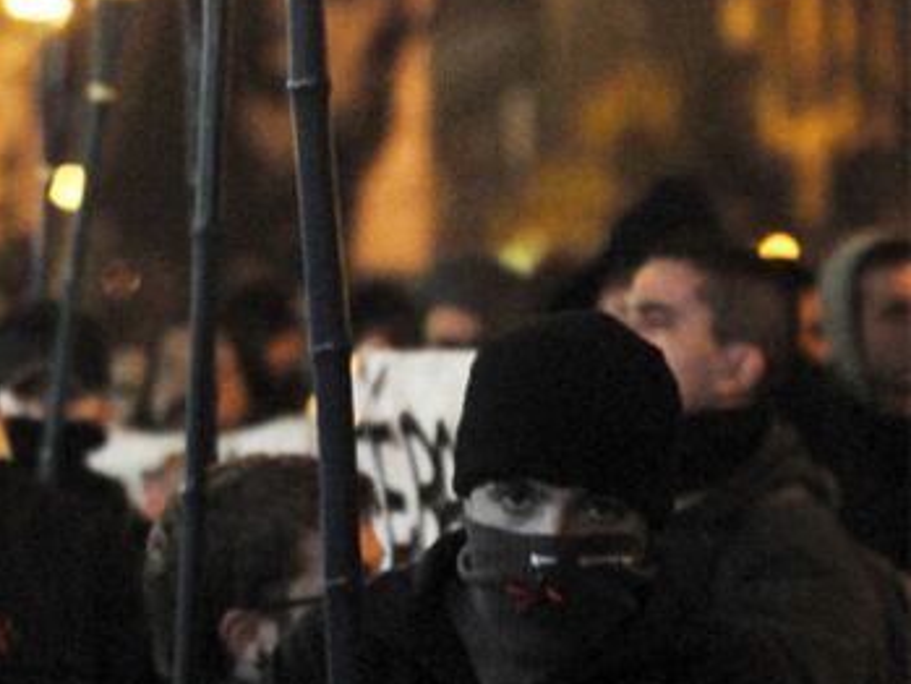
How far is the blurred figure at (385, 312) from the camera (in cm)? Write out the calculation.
Opposite edges: (349, 312), (420, 312)
True span ≈ 24.6 cm
Apparent span = 420 - 349 = 71 px
Focal length ≈ 4320 px
Distance from the camera = focal length · true span / apparent span = 4320 · 24.6 / 71 = 1496.8 cm
